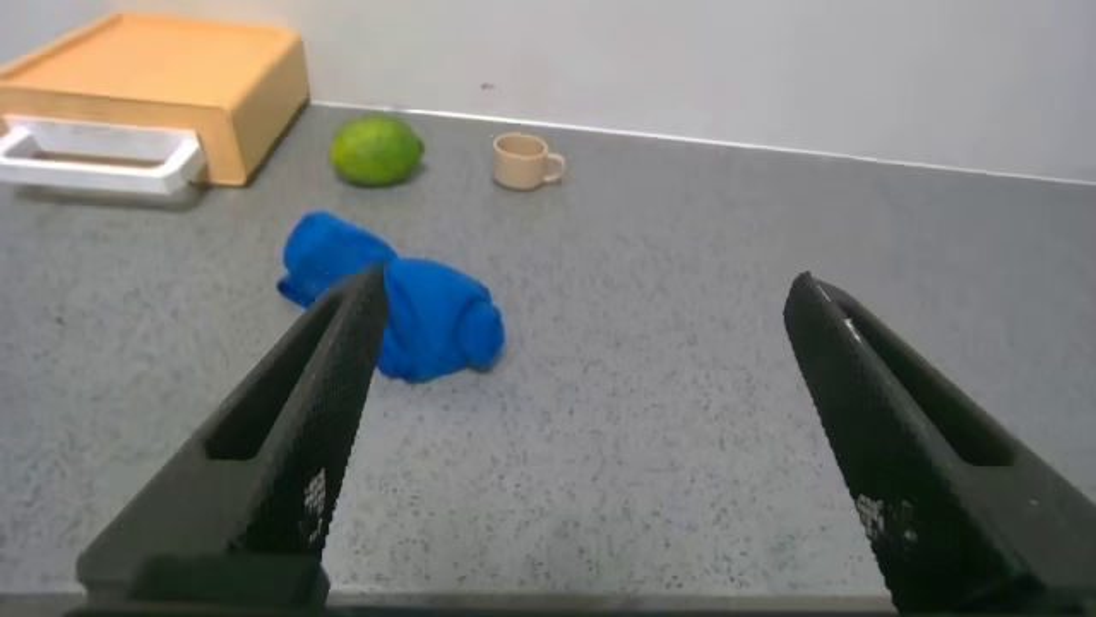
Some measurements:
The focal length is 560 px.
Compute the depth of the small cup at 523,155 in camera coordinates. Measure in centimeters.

57.4 centimeters.

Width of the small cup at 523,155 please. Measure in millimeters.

70 millimeters.

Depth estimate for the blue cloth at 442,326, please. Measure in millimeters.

350 millimeters.

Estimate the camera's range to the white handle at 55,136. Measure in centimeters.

46.2 centimeters.

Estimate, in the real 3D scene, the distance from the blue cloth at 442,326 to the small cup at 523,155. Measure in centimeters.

28.6 centimeters.

